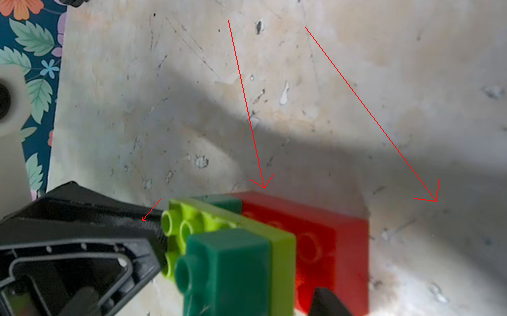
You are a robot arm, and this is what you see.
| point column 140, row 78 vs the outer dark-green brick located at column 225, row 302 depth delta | 189 mm |
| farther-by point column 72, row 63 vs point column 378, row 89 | 327 mm |
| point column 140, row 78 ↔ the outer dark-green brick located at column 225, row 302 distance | 231 mm |
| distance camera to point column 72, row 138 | 458 mm |
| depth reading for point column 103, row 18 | 363 mm |
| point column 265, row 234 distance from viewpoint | 108 mm |
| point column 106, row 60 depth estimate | 350 mm |
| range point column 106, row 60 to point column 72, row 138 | 161 mm |
